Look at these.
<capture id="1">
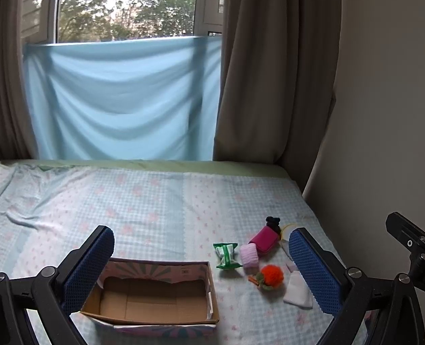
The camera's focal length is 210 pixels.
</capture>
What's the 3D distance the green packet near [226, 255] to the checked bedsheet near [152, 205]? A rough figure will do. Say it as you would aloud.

Thirty-six centimetres.

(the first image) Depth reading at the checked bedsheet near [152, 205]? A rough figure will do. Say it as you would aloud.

Seventy-seven centimetres.

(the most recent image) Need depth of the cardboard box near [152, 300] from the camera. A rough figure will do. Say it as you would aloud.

Forty-seven centimetres.

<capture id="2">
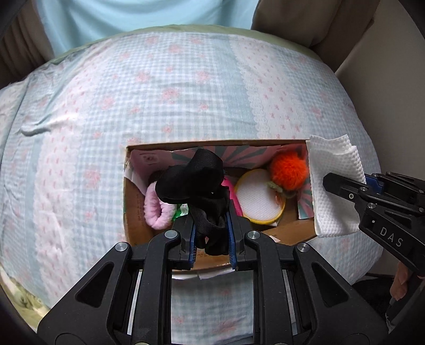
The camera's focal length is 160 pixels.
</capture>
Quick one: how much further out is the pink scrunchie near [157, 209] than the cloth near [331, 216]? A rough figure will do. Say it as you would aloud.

Eleven centimetres.

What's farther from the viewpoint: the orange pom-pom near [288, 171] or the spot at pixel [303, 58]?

The spot at pixel [303, 58].

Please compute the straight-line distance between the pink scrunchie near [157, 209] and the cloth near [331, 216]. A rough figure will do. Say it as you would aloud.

Twenty-three centimetres.

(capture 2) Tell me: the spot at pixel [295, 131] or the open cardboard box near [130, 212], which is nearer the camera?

The open cardboard box near [130, 212].

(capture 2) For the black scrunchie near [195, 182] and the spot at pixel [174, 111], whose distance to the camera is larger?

The spot at pixel [174, 111].

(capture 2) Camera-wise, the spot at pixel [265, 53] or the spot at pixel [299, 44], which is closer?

The spot at pixel [265, 53].

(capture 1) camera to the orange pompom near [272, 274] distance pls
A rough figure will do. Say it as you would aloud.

Fifty-one centimetres.

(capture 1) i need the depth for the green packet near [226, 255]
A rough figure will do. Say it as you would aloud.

Fifty-seven centimetres.

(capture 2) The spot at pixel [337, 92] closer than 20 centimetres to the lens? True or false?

False.

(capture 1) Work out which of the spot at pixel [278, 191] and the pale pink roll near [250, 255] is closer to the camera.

The pale pink roll near [250, 255].

